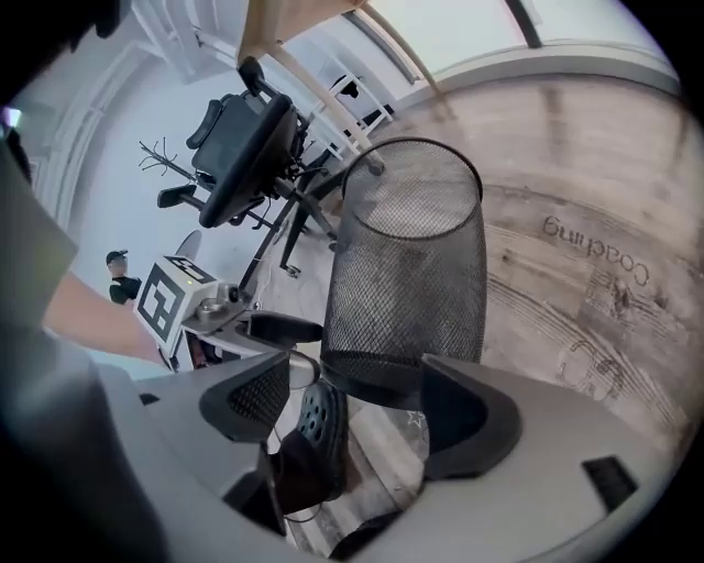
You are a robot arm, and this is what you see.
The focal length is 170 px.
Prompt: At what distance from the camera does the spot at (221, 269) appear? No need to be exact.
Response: around 1819mm

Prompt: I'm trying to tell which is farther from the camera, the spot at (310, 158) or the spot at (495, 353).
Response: the spot at (310, 158)

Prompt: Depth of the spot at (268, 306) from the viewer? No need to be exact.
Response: around 969mm

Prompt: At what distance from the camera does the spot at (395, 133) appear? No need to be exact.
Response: around 765mm

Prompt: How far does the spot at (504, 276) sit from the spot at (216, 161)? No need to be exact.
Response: around 1344mm

